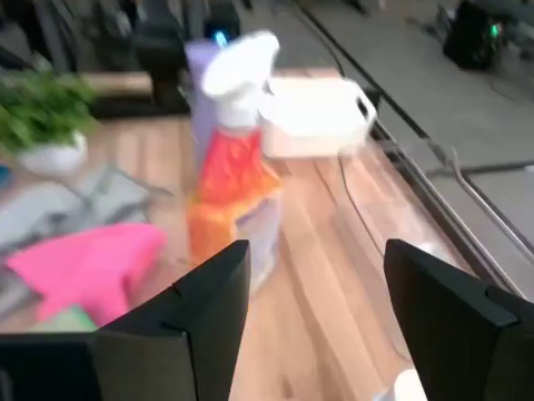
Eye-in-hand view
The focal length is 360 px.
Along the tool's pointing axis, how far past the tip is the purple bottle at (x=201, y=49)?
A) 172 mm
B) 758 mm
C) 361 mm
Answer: C)
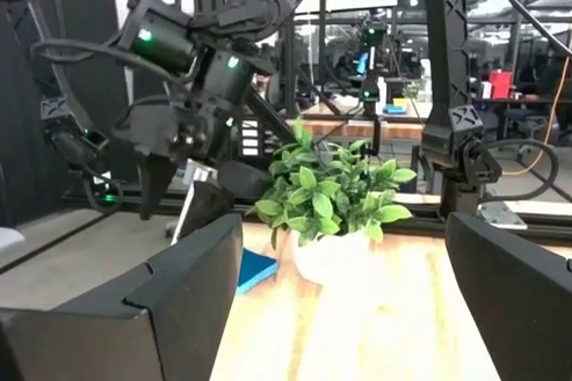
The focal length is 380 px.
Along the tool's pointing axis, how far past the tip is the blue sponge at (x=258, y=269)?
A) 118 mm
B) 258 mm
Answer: B)
